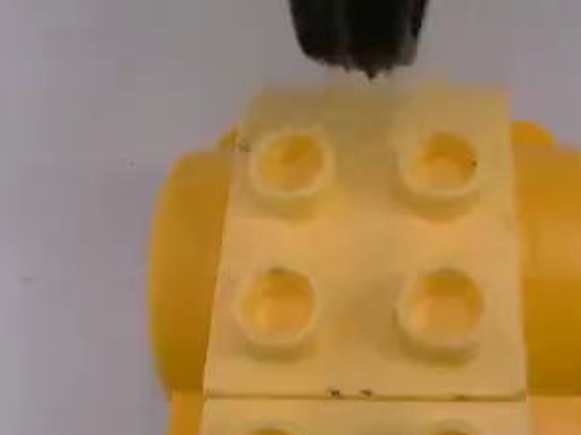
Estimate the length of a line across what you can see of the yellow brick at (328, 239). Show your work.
Actual size: about 3.0 cm
Opposite edges: (226, 237), (518, 243)
Apparent size = sqrt((518 - 226)^2 + (243 - 237)^2) = 292 px
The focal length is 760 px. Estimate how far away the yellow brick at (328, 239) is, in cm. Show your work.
Distance from the camera = focal length * actual size / apparent size = 760 * 3.0 / 292 = 7.8 cm
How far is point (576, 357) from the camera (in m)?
0.083
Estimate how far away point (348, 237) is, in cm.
7.8
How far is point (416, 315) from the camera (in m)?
0.074
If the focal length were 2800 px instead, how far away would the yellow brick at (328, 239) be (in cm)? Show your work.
Distance from the camera = focal length * actual size / apparent size = 2800 * 3.0 / 292 = 28.8 cm
